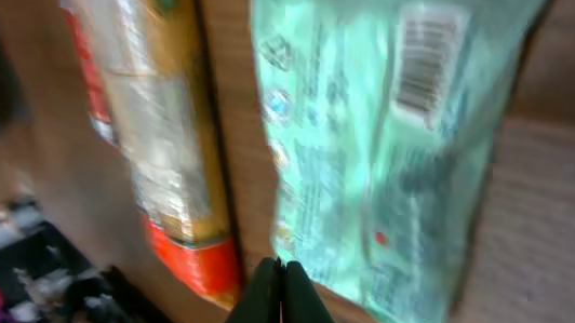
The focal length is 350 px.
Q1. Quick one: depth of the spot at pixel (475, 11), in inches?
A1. It's 3.1 inches away.

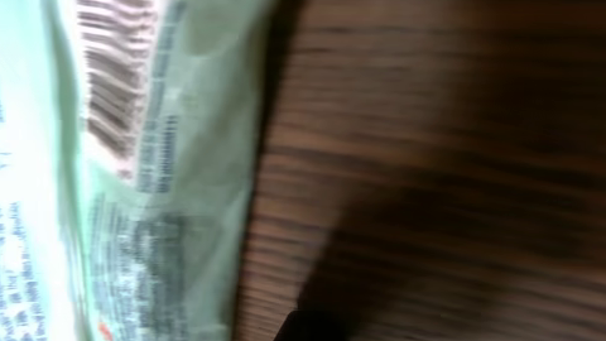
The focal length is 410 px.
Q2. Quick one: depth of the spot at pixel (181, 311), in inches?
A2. It's 3.6 inches away.

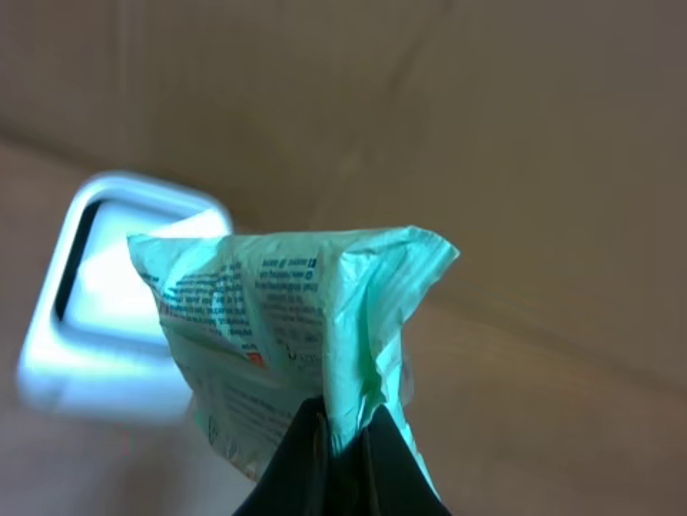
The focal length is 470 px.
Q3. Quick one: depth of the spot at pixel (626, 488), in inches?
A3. It's 16.0 inches away.

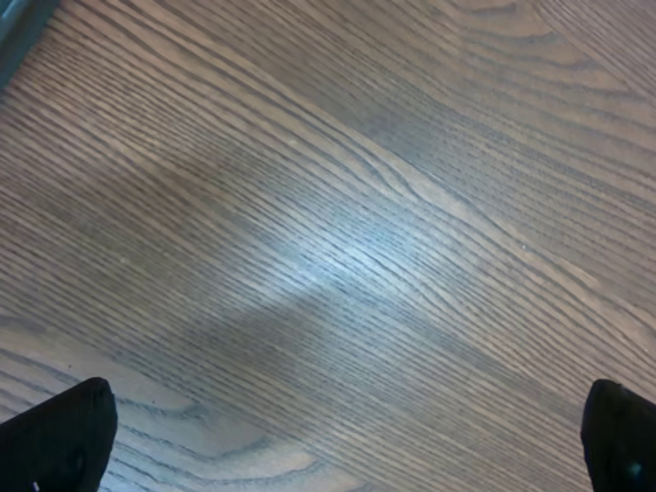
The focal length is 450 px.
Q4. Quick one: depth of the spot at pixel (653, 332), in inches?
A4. It's 10.6 inches away.

